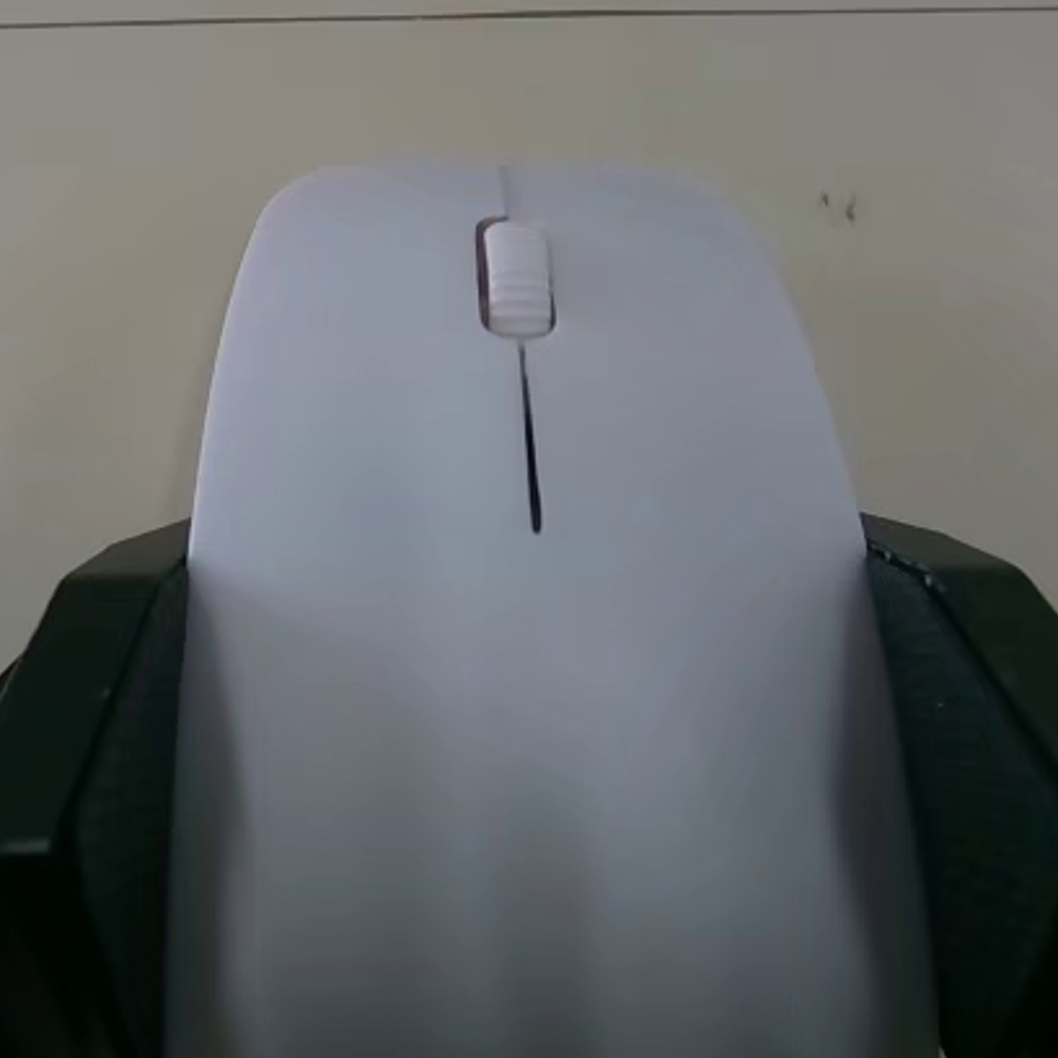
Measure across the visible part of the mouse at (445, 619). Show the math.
Actual size ~ 5.4 cm
Edge pixels: (187, 619), (870, 619)
Size in pixels = 870 - 187 = 683 px
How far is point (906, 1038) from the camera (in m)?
0.069
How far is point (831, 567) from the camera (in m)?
0.083
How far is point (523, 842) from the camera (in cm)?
7.1
